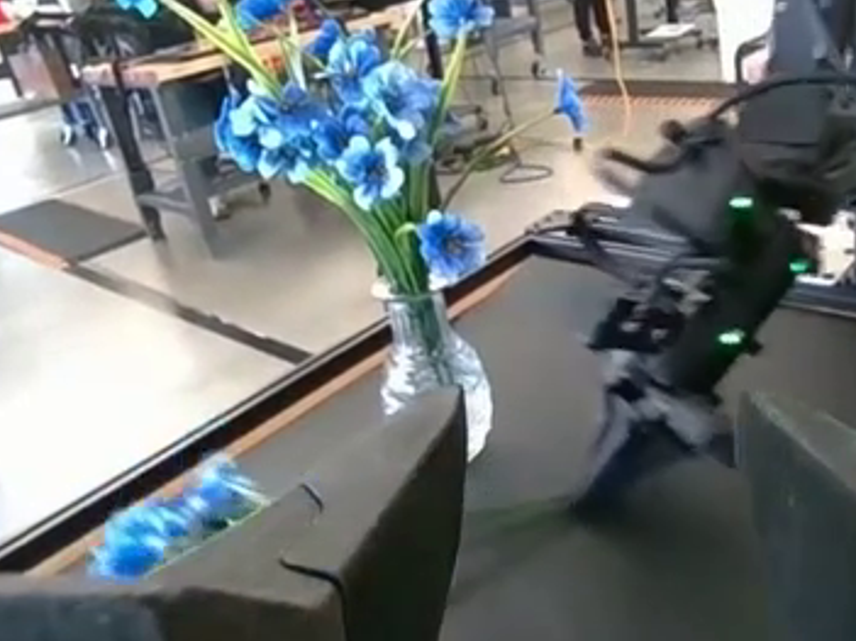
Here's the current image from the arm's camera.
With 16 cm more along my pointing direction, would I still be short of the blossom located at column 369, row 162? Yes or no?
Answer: yes
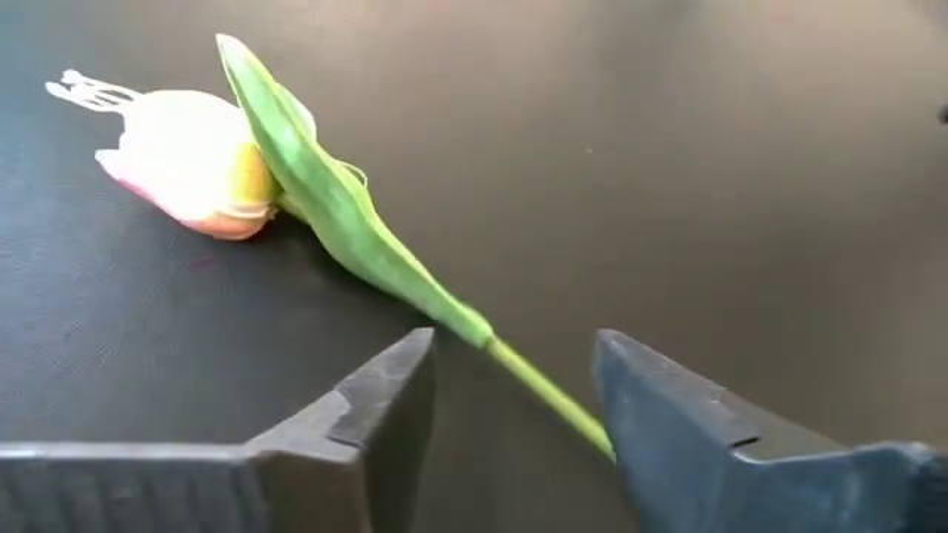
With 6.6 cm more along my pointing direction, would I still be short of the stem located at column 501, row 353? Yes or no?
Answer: no
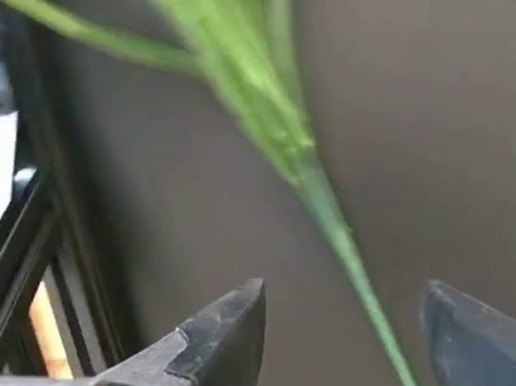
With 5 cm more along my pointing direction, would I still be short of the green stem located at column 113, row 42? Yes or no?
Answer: yes
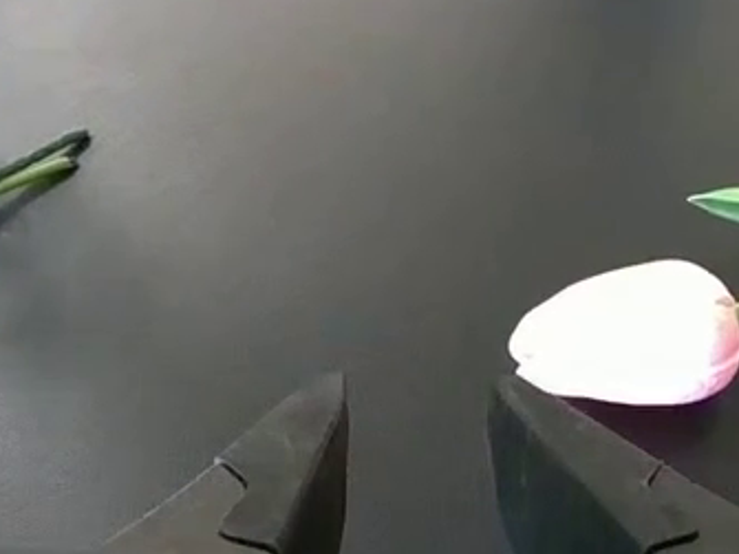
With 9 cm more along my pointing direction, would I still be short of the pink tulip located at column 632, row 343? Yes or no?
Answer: no
